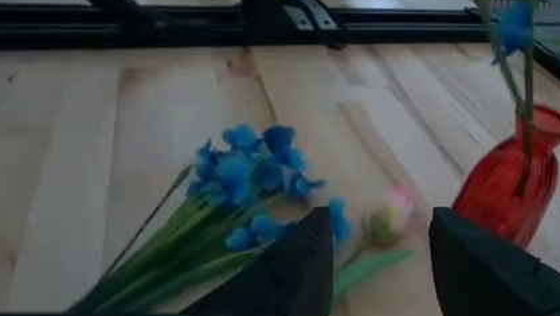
Say how far the tool tip is from the red vase. Give it in inches. Answer in JSON. -> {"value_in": 7.6}
